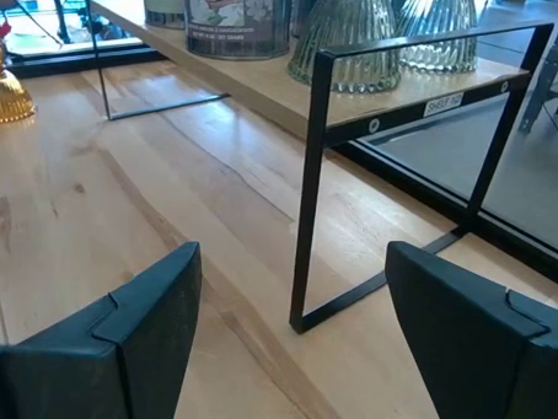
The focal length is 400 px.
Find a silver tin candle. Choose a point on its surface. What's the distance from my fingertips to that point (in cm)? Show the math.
Where the fingertips would meet: at (304, 267), depth: about 10.9 cm
Silver tin candle: at (237, 6), depth: about 24.5 cm
Ahead = object depth - fingertip depth = 24.5 - 10.9 = 13.6 cm
Right of the fingertips: about -2.7 cm
Down from the fingertips: about -13.7 cm
Distance = sqrt(ahead^2 + right^2 + down^2) = sqrt(13.6^2 + (-2.7)^2 + (-13.7)^2) = 19.5 cm
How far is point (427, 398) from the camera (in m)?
0.232
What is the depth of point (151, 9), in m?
0.318
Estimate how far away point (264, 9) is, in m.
0.251
